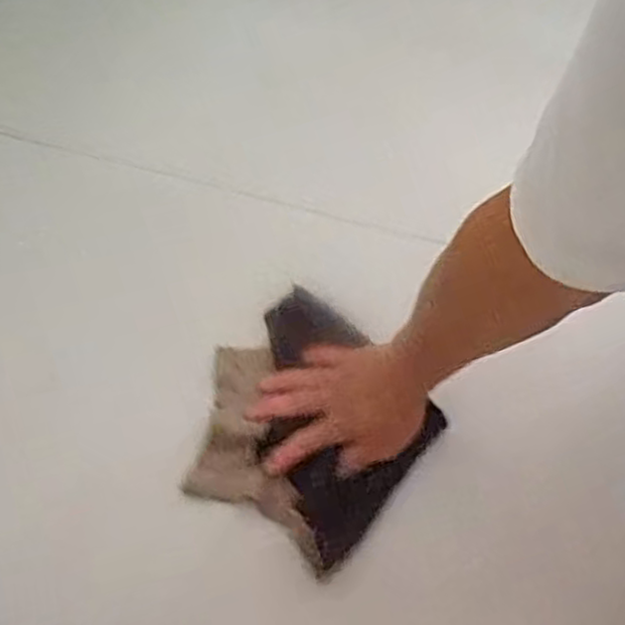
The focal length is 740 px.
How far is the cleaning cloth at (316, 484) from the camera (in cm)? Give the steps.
Opposite edges: (329, 304), (186, 494)
True size ≈ 19.4 cm
Size in the image = √((329 − 186)² + (494 − 304)²) = 238 px
Depth = focal length × true size / size in the image = 740 × 19.4 / 238 = 60.3 cm
